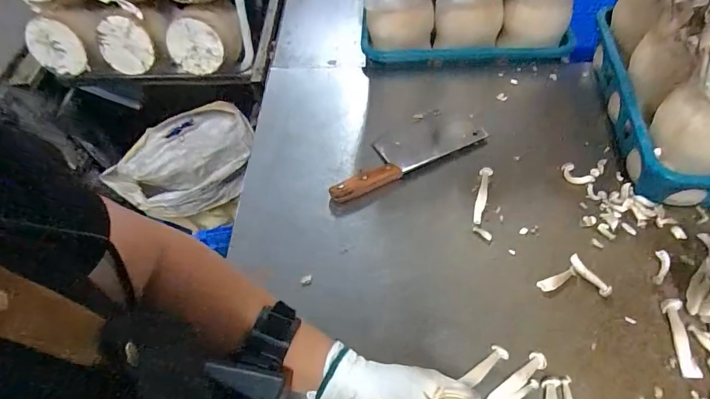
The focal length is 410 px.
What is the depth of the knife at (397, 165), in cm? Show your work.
Edges: (329, 201), (485, 130)
True size parallel to the image plane ≈ 29.6 cm
Apparent size = √((485 − 329)² + (201 − 130)²) = 171 px
Distance = focal length × true size / apparent size = 410 × 29.6 / 171 = 71.0 cm
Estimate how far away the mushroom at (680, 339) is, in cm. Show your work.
Edges: (669, 299), (693, 380)
True size parallel to the image plane ≈ 10.9 cm
Apparent size = √((693 − 669)² + (380 − 299)²) = 84 px
Distance = focal length × true size / apparent size = 410 × 10.9 / 84 = 53.2 cm
